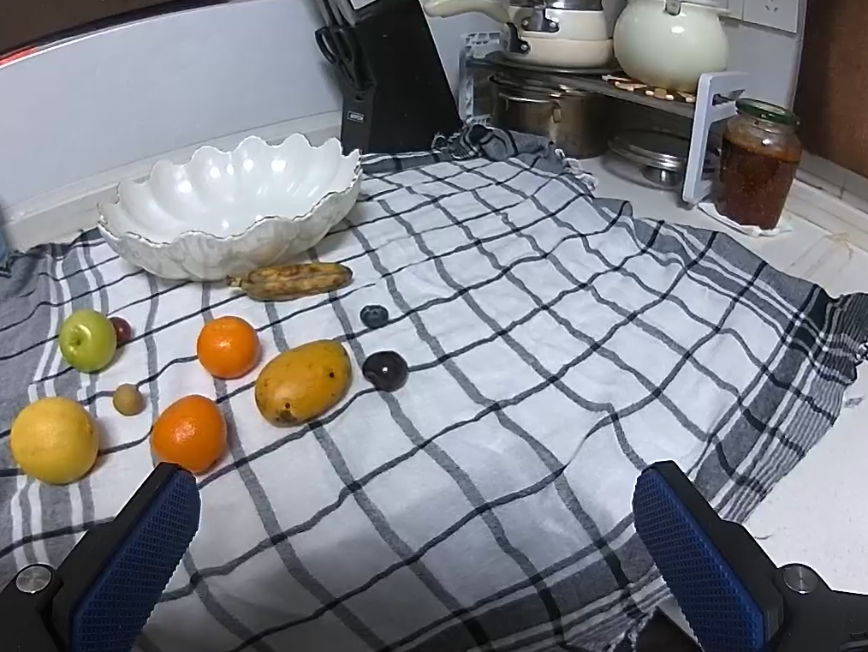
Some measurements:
Input: Which side of the lemon do I nudge, right or left, so it ends up closer to the middle of the image?
(A) right (B) left
Output: (B)
Input: If someone blew on the lemon from the side facing away from the middle of the photo, which way would it drift in the image, right or left?
(A) right (B) left
Output: (A)
Input: Is the horizontal gap from the white scalloped bowl seen at 219,214 to the left edge bigger than half the image width?
(A) yes (B) no
Output: (B)
